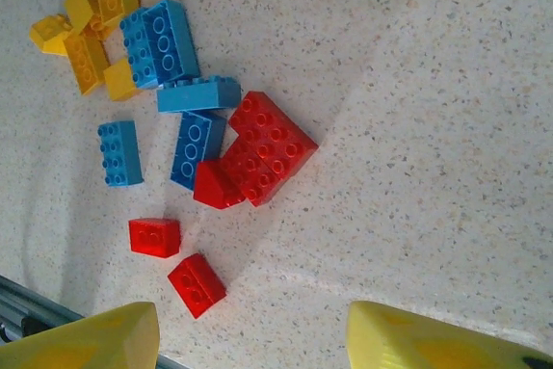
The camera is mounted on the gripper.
Q: When laying out callouts, which side of the yellow brick at pixel (85,51), right or left, is farther from the gripper?
A: Left
Q: If this photo were rotated 360 degrees, which side would the blue brick at pixel (117,135) be on, right or left?
A: Left
Q: To centre the blue brick at pixel (117,135) in the photo, should the blue brick at pixel (117,135) be slid right or left, as seen from the camera?
A: Right
